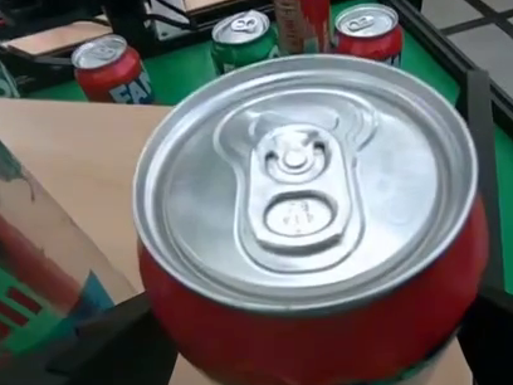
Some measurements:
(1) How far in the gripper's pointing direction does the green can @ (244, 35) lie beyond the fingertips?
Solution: 303 millimetres
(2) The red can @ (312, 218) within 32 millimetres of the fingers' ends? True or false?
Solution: false
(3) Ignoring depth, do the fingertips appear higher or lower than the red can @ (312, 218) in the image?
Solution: lower
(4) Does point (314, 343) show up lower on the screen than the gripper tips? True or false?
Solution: true
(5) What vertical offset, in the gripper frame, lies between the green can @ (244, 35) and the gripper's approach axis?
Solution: up: 87 millimetres
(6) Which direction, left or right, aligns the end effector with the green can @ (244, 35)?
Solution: left
